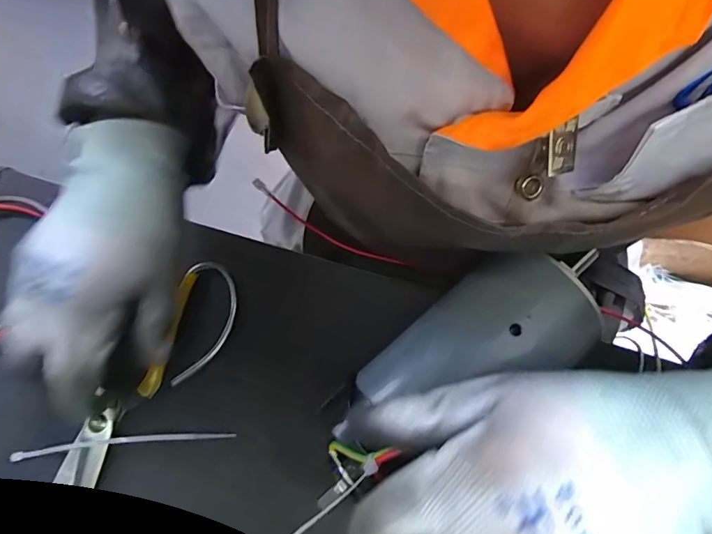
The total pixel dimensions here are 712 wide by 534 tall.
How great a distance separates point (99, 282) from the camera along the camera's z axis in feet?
0.756

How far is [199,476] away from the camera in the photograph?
0.948ft

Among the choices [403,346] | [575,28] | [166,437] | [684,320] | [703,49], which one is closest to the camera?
[703,49]

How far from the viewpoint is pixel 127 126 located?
0.796 ft

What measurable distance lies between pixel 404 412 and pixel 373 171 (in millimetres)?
98

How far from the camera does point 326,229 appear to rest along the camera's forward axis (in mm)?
369

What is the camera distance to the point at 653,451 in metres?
0.134

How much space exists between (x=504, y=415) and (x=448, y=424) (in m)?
0.024

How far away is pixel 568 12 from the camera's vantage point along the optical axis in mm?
141

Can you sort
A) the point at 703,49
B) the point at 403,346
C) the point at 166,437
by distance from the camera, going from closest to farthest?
the point at 703,49, the point at 403,346, the point at 166,437

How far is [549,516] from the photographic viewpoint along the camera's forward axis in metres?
0.124

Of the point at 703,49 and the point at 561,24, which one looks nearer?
the point at 703,49

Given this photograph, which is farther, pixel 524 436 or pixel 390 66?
pixel 390 66

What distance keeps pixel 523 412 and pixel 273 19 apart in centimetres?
17.6

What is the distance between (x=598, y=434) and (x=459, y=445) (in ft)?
0.154

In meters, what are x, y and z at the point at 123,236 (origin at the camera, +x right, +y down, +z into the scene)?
(-0.123, -0.016, 0.237)

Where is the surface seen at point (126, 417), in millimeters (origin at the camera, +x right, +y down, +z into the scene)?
(-152, 100, 296)

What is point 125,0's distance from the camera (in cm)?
26.5

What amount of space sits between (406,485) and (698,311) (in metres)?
0.731

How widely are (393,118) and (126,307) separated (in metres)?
0.177

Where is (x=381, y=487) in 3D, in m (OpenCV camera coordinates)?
(0.010, 0.083, 0.158)

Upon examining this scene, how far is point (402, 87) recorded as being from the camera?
16.6 centimetres
